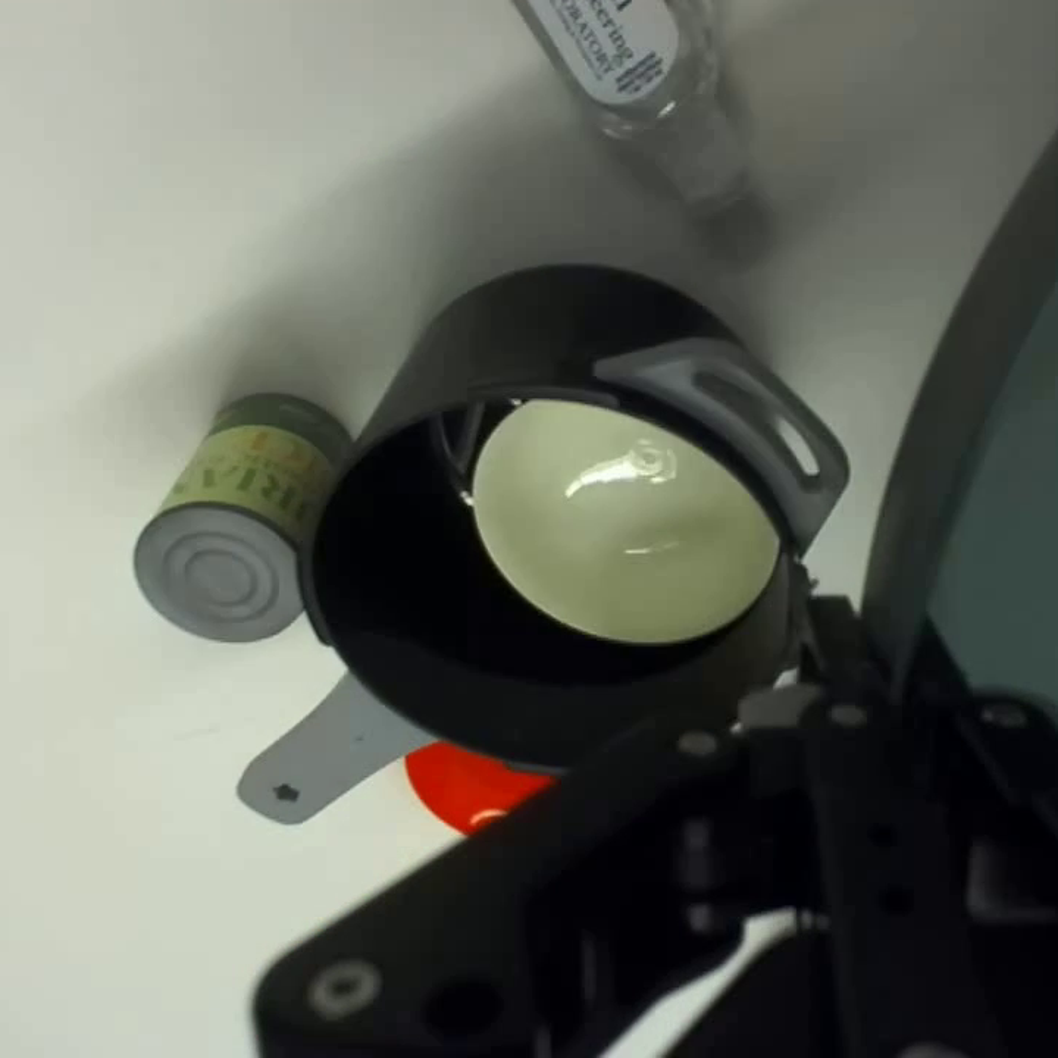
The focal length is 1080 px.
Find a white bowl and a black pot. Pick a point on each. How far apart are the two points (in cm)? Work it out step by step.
White bowl: at (628, 515), depth: about 30.4 cm
Black pot: at (554, 322), depth: about 24.5 cm
Gap across the image: about 4.5 cm
Depth gap = 30.4 - 24.5 = 5.9 cm
Straight-line distance = sqrt(gap across the image^2 + depth gap^2) = sqrt(4.5^2 + 5.9^2) = 7.4 cm
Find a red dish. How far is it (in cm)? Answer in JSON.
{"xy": [465, 786], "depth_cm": 38.2}
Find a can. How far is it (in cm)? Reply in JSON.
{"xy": [224, 573], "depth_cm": 27.1}
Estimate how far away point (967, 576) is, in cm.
17.5
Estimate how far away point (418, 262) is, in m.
0.292
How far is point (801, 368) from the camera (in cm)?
31.2
